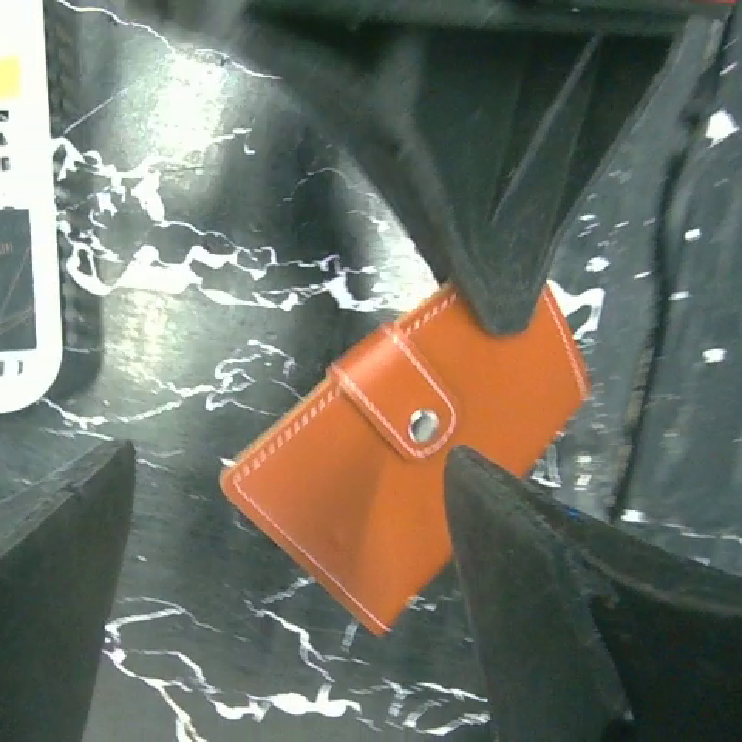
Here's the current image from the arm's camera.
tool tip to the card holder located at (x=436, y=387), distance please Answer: roughly 0.050 metres
